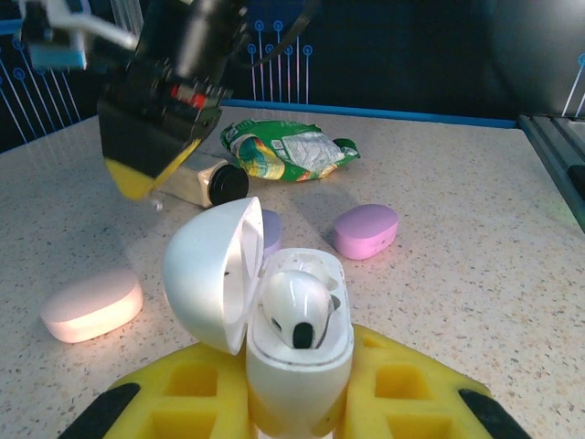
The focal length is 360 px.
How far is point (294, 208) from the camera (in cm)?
35.5
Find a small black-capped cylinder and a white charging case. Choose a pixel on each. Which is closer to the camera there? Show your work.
Small black-capped cylinder: at (206, 181), depth: about 33.6 cm
White charging case: at (297, 352), depth: about 6.0 cm
Depths: 6.0 < 33.6
Closer to the camera: white charging case
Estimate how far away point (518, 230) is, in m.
0.31
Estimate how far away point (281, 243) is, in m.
0.31
